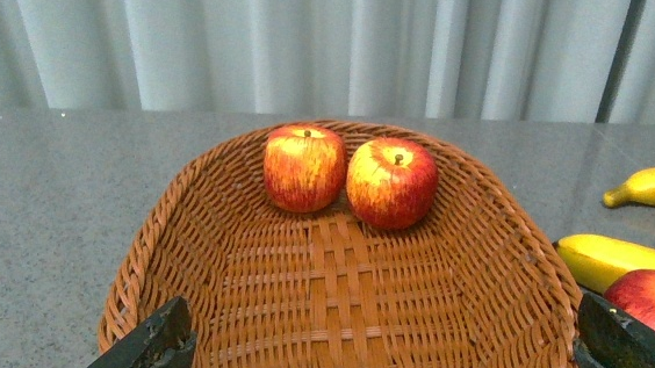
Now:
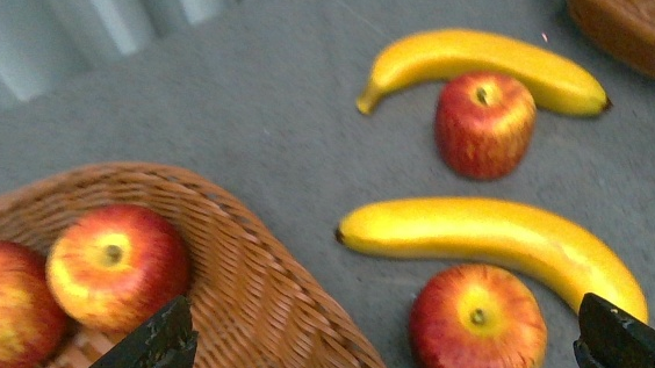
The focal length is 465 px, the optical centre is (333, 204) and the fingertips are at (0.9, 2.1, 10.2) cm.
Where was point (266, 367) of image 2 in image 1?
[453, 292]
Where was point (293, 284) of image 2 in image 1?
[518, 224]
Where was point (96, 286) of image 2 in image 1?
[383, 166]
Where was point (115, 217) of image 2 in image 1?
[410, 144]
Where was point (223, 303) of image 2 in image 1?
[438, 246]
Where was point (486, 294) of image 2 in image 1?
out of view
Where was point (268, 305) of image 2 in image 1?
[484, 241]
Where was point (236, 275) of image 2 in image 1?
[463, 223]
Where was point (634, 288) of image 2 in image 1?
out of view
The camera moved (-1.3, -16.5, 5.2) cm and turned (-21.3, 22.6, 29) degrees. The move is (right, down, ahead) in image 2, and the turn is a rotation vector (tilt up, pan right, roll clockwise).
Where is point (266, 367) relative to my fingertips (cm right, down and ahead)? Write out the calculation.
In image 1: (453, 292)
Lens distortion: small
Corrected for the turn = (453, 292) rotated by (21.3, -22.6, -29) degrees = (256, 100)
Disparity in y = 100 - 367 = -267 px
Pixels from centre = 100 - 204 = -104 px
Depth = (focal length * move down - pixels from centre * move ahead) / disparity = (465 * (-16.5) - (-104) * 5.2) / (-267) = (-7672.5 - (-540.8)) / (-267) = -7131.7 / (-267) = 26.7 cm
Right of the camera = (x - centre x) * depth / focal length = (266 - 333) * 26.7 / 465 = -3.8 cm
Down from the camera = (y - centre y) * depth / focal length = (367 - 204) * 26.7 / 465 = 9.4 cm
From the fingertips = (right, down, depth) - fingertips = (-3.8, 9.4, 26.7) - (0.9, 2.1, 10.2) = (-4.7, 7.3, 16.5) cm
Is that point where the fingertips would close? no
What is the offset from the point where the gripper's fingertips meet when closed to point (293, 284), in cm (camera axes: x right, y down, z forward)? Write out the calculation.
In image 1: (518, 224)
Lens distortion: small
Corrected for the turn = (518, 224) rotated by (21.3, -22.6, -29) degrees = (280, 6)
Disparity in y = 6 - 284 = -278 px
Pixels from centre = 6 - 204 = -198 px
Depth = (focal length * move down - pixels from centre * move ahead) / disparity = (465 * (-16.5) - (-198) * 5.2) / (-278) = (-7672.5 - (-1029.6)) / (-278) = -6642.9 / (-278) = 23.9 cm
Right of the camera = (x - centre x) * depth / focal length = (293 - 333) * 23.9 / 465 = -2.1 cm
Down from the camera = (y - centre y) * depth / focal length = (284 - 204) * 23.9 / 465 = 4.1 cm
From the fingertips = (right, down, depth) - fingertips = (-2.1, 4.1, 23.9) - (0.9, 2.1, 10.2) = (-3.0, 2.0, 13.7) cm
Is that point where the fingertips would close? no
